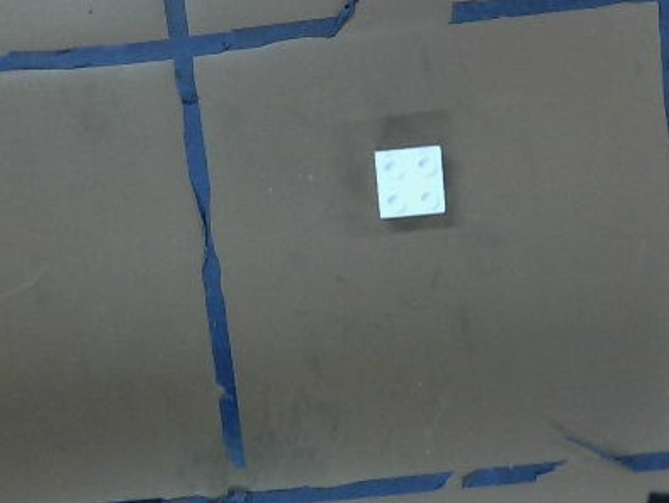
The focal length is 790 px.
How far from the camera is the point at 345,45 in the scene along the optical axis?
389 millimetres

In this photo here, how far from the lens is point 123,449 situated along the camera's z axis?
0.428m

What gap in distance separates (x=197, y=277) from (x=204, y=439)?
88mm

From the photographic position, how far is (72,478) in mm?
432

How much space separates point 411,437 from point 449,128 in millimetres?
163

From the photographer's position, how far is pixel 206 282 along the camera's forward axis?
412 mm

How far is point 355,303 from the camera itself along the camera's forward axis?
1.346ft

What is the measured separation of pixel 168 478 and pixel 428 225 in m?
0.195

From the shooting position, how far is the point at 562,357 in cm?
41.1

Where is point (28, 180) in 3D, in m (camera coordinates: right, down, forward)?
(-0.157, -0.036, 0.406)

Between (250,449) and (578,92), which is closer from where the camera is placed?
(578,92)

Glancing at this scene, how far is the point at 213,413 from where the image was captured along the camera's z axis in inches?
16.65

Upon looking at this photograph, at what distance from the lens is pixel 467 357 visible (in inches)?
16.25

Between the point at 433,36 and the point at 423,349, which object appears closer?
the point at 433,36

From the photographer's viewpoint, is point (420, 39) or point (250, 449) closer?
point (420, 39)

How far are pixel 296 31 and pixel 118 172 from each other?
4.54 inches

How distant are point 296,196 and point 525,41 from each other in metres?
0.137

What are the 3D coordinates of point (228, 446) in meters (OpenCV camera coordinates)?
(-0.057, 0.104, 0.425)

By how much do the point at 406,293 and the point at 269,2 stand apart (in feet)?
0.530

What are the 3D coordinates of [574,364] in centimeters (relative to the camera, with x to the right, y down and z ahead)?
(12.5, 5.9, 41.1)

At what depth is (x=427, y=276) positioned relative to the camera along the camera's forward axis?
407mm
